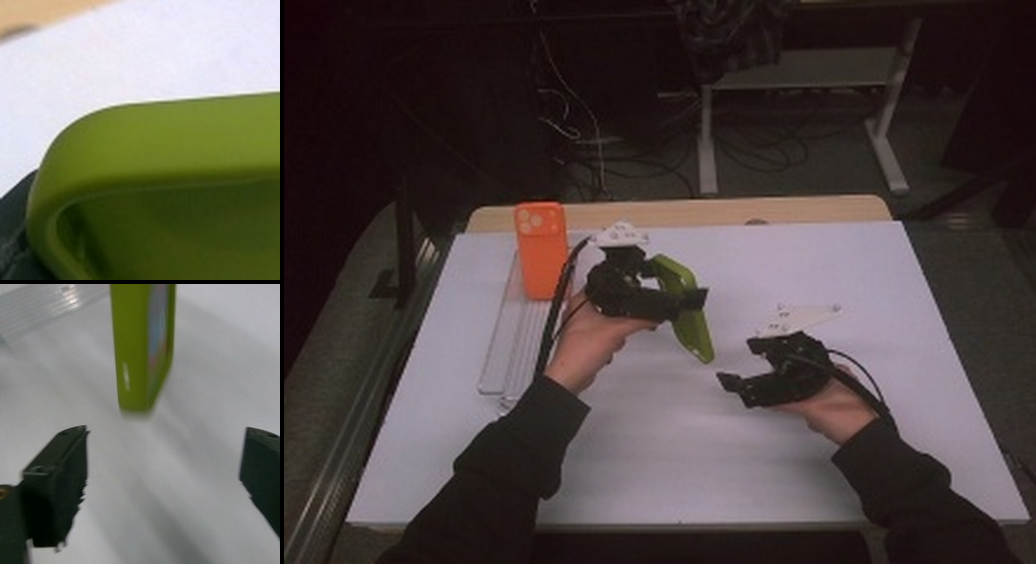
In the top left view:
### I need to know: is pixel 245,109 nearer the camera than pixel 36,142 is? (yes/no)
yes

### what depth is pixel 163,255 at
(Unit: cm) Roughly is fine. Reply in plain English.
Depth: 8 centimeters.

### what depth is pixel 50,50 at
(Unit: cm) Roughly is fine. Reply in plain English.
The camera is 37 centimeters from pixel 50,50.

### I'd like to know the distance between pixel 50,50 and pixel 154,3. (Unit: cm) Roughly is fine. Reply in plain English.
Estimated: 10 centimeters.

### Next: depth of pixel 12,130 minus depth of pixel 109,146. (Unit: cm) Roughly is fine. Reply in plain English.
Something like 25 centimeters.

